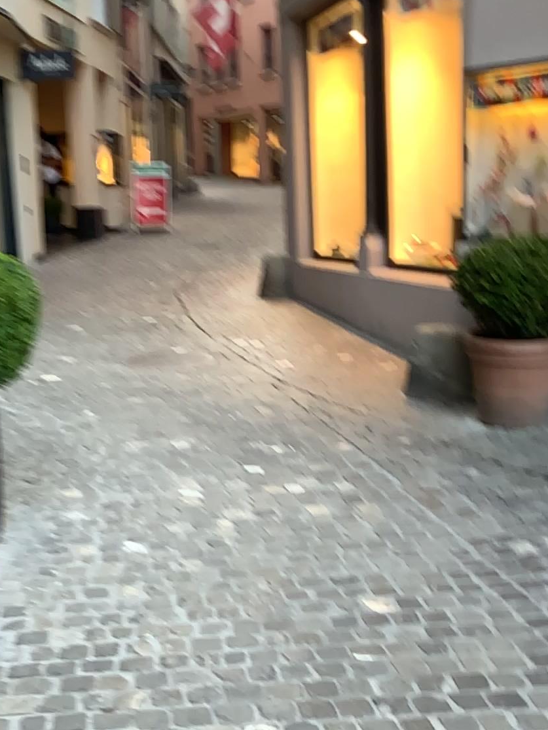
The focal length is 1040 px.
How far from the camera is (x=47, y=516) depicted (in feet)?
13.2

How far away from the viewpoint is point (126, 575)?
3515 millimetres

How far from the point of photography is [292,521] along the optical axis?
3.99 metres

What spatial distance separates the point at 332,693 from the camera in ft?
8.95

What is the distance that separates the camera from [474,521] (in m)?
4.00

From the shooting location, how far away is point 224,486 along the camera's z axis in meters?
4.36

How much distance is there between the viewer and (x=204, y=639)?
306 cm

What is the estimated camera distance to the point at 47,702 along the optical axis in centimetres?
264

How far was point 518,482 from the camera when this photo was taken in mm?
4427
